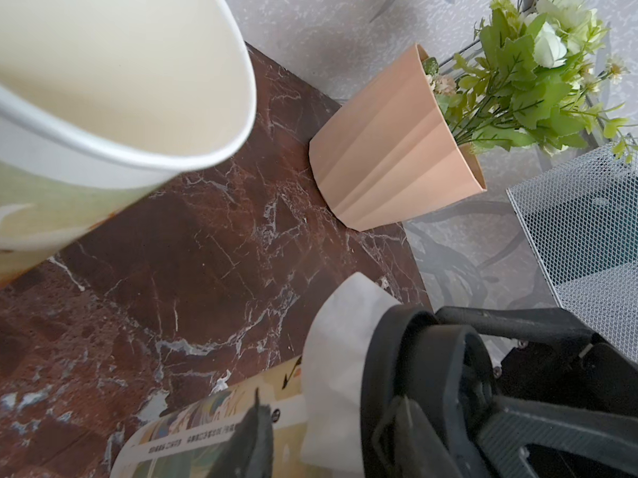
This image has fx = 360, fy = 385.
- Give me the range from the camera to the peach plant pot. In centimeters, please. Round it. Spell it out.
- forty-two centimetres
- Let's figure out how wide the peach plant pot is. In centimeters, please. Round it. Spell it out.
- eighteen centimetres
